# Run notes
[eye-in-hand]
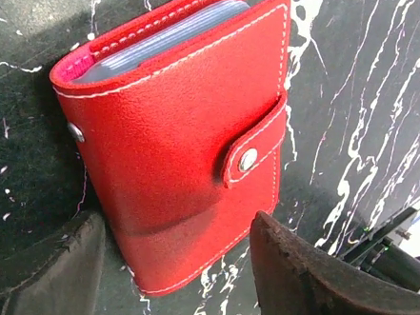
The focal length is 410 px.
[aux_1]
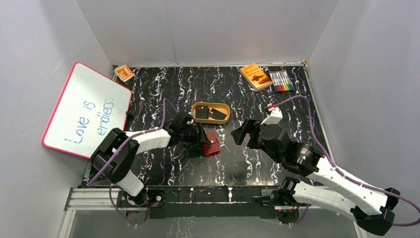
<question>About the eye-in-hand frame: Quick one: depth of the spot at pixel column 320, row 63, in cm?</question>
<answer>It's about 20.4 cm away.</answer>
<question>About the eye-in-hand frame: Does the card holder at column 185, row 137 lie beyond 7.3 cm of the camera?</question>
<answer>Yes</answer>
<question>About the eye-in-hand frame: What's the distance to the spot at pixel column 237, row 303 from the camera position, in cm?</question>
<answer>28.6 cm or so.</answer>
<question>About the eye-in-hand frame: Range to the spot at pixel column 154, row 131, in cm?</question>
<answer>The camera is 11.6 cm from the spot at pixel column 154, row 131.</answer>
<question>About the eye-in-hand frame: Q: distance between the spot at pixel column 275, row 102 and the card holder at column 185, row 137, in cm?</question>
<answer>My estimate is 4.3 cm.</answer>
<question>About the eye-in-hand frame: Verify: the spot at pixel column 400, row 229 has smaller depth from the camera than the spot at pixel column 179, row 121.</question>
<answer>No</answer>
